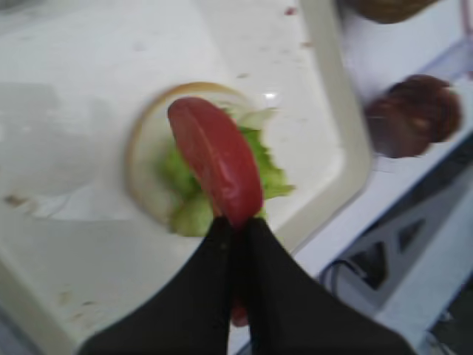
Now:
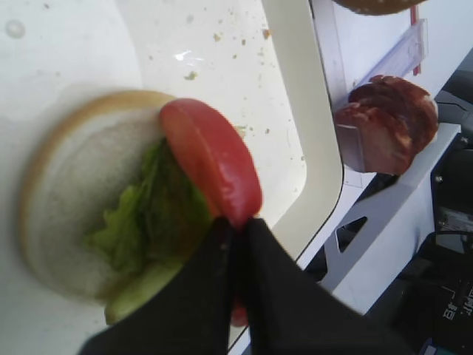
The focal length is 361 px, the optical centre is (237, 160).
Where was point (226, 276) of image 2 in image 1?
on the gripper
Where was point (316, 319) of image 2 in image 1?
on the gripper
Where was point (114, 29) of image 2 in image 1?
[193, 45]
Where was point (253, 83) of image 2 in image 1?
[292, 82]
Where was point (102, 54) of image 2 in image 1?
[185, 59]
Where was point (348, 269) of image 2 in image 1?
[410, 270]
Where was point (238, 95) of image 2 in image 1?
[280, 89]
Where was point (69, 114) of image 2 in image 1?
[164, 94]
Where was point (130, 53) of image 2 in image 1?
[202, 59]
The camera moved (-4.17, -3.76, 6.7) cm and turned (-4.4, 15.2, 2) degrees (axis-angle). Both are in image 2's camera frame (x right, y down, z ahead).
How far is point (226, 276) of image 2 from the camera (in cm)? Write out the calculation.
In image 1: it moves with the camera, so can't triangulate
Estimated depth ~ 8.8 cm
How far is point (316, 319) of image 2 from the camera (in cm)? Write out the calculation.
In image 1: it moves with the camera, so can't triangulate
Estimated depth ~ 6.2 cm
